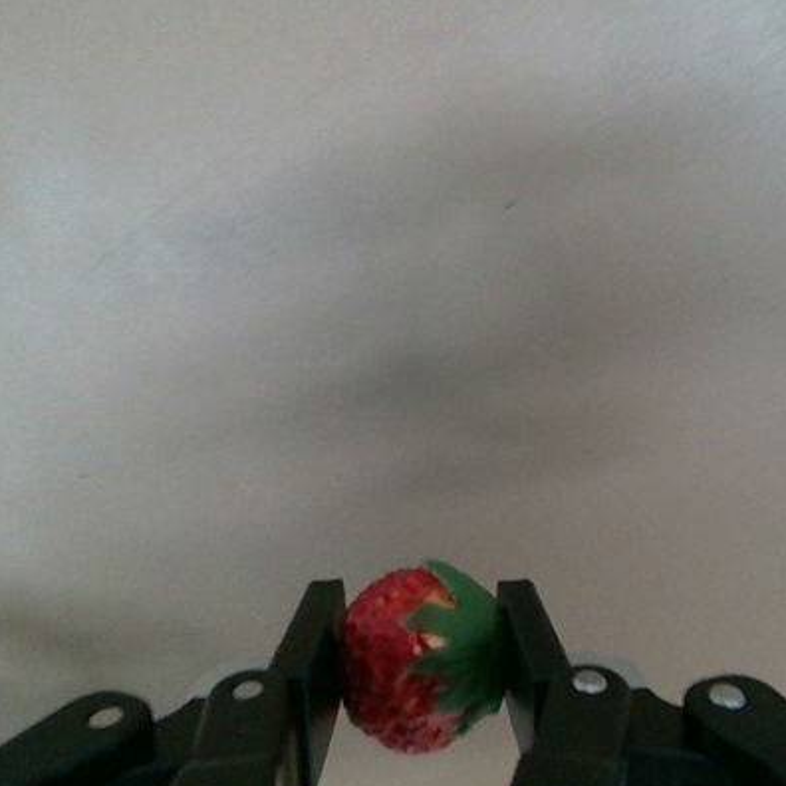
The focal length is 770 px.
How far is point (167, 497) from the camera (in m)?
0.362
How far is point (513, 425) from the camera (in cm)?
31.0
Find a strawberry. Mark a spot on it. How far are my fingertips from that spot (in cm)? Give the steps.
Where the fingertips would meet: at (424, 616), depth ≈ 16.4 cm
Strawberry: at (423, 632), depth ≈ 13.0 cm
Ahead = object depth - fingertip depth = 13.0 - 16.4 = -3.4 cm
Right of the fingertips ≈ 0.2 cm
Down from the fingertips ≈ -1.0 cm
Total distance = √(ahead² + right² + down²) = √((-3.4)² + 0.2² + (-1.0)²) = 3.5 cm
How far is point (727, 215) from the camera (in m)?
0.267
